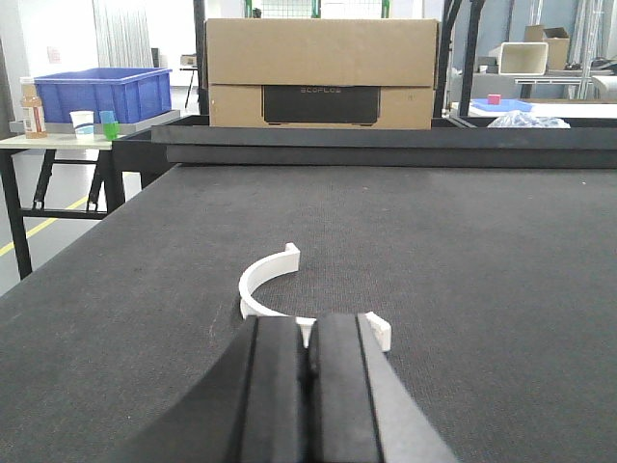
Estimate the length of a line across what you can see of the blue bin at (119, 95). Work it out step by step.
True size ≈ 44.9 cm
Edges: (39, 95), (170, 95)
Size in pixels = 170 − 39 = 131 px
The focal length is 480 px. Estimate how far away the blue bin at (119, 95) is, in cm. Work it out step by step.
Distance = focal length × true size / size in pixels = 480 × 44.9 / 131 = 164.5 cm
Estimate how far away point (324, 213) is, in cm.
71.8
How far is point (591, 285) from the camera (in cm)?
50.2
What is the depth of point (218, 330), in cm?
42.5
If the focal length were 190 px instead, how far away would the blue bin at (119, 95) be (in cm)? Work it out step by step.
Distance = focal length × true size / size in pixels = 190 × 44.9 / 131 = 65.1 cm
